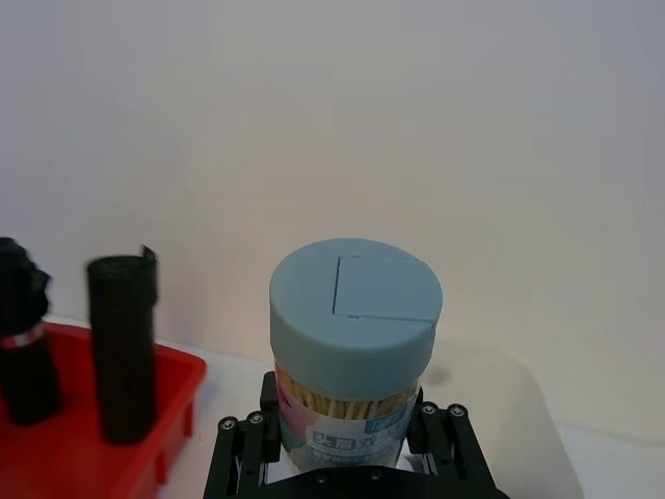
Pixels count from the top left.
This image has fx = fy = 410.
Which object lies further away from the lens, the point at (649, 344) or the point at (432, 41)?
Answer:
the point at (649, 344)
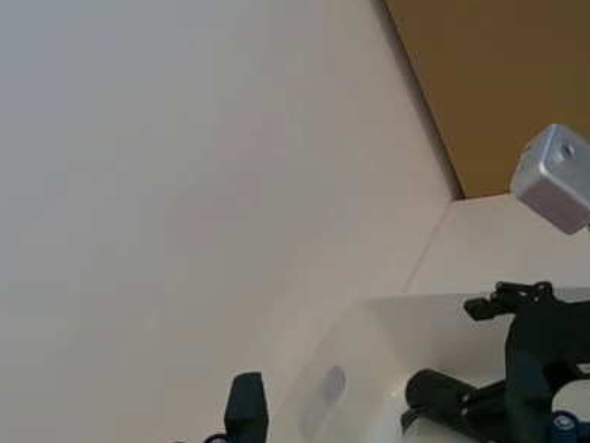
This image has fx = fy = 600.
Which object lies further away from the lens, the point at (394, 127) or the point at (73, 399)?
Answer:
the point at (394, 127)
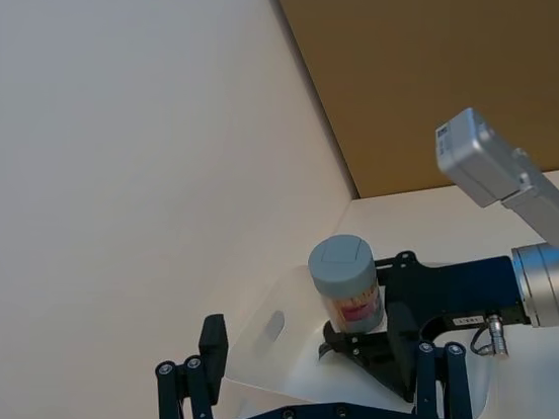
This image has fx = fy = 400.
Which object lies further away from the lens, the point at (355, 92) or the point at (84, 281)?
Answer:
the point at (355, 92)
